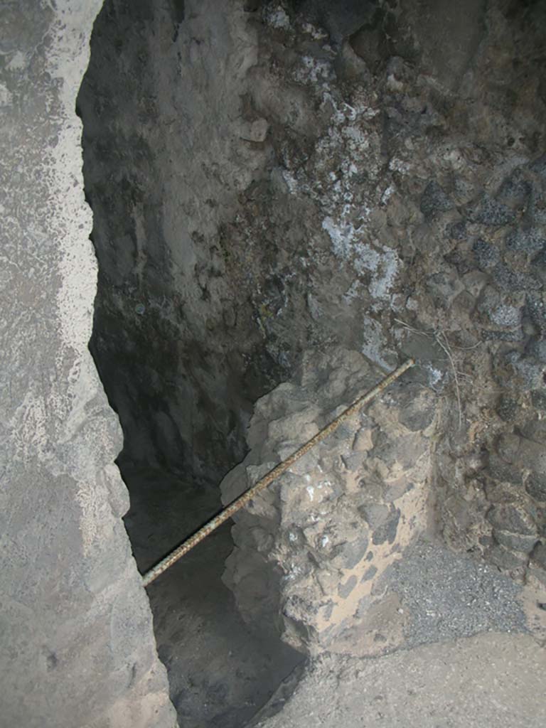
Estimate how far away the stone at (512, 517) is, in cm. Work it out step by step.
Edges: (487, 517), (536, 525)
Actual span ≈ 13.4 cm
Apparent span = √((536 − 487)² + (525 − 517)²) = 50 px
Focal length ≈ 740 px
Distance = focal length × actual span / apparent span = 740 × 13.4 / 50 = 198.3 cm
